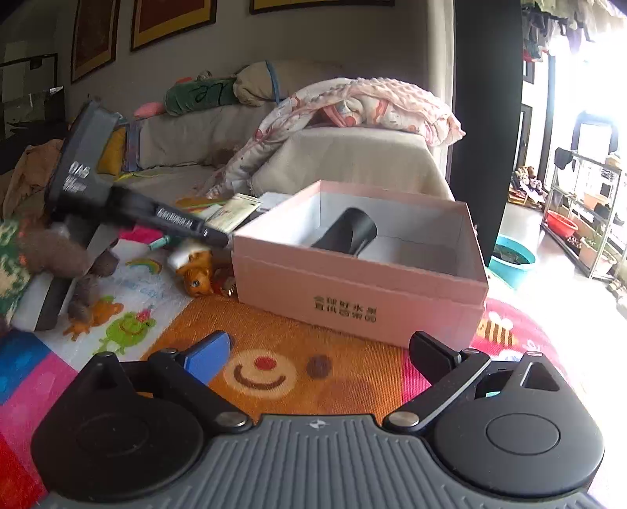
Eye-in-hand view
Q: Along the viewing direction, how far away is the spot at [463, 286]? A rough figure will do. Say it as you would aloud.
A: eighteen centimetres
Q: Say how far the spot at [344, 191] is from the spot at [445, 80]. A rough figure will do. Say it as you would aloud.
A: fifty-nine centimetres
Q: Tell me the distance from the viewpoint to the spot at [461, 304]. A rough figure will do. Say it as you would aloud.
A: eighteen centimetres
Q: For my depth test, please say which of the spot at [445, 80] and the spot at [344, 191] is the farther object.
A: the spot at [445, 80]
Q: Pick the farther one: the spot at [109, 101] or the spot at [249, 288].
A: the spot at [109, 101]
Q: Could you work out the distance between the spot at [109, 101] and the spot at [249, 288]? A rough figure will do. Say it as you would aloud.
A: two hundred eighteen centimetres
